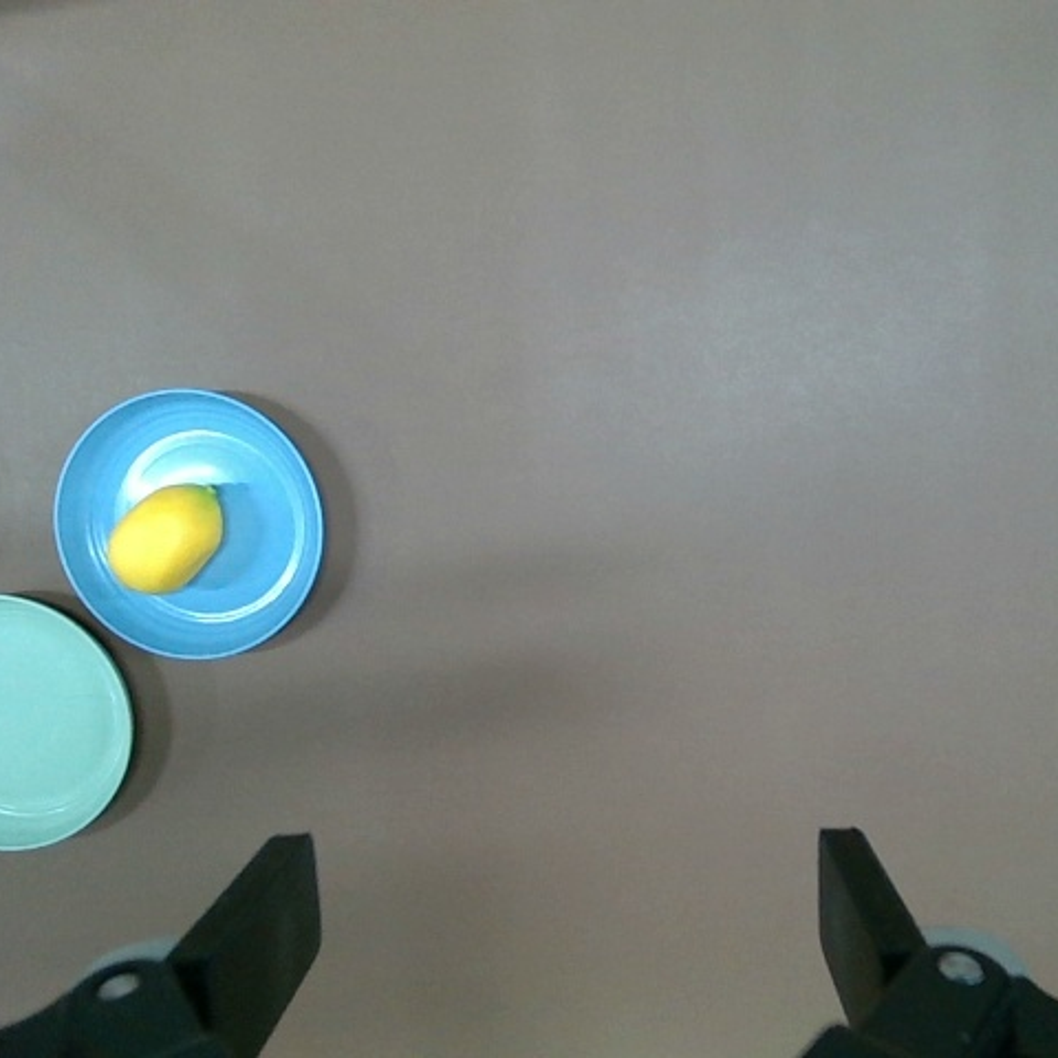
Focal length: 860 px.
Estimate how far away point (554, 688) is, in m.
0.650
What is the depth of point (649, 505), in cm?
63.2
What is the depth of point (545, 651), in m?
0.648
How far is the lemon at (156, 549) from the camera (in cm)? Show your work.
Real span ≈ 8.9 cm
Edges: (121, 584), (215, 491)
Apparent span = √((215 − 121)² + (584 − 491)²) = 132 px
Distance from the camera = focal length × real span ÷ apparent span = 860 × 8.9 ÷ 132 = 58.0 cm
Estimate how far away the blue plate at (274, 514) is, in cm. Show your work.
Real span ≈ 20.1 cm
Edges: (188, 389), (188, 660)
Apparent span = 660 − 389 = 271 px
Distance from the camera = focal length × real span ÷ apparent span = 860 × 20.1 ÷ 271 = 63.8 cm
